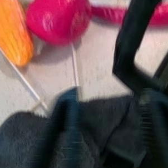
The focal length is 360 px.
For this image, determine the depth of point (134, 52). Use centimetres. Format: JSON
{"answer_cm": 31.8}

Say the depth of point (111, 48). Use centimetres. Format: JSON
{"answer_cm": 48.1}

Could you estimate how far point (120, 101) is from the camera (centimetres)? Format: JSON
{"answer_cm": 36.6}

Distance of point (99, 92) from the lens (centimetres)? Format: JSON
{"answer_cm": 42.9}

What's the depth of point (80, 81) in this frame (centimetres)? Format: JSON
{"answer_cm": 44.1}

